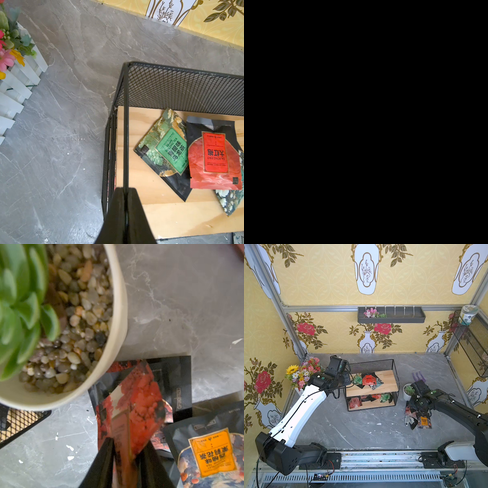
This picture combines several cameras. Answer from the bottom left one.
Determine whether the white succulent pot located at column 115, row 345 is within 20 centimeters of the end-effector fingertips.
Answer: yes
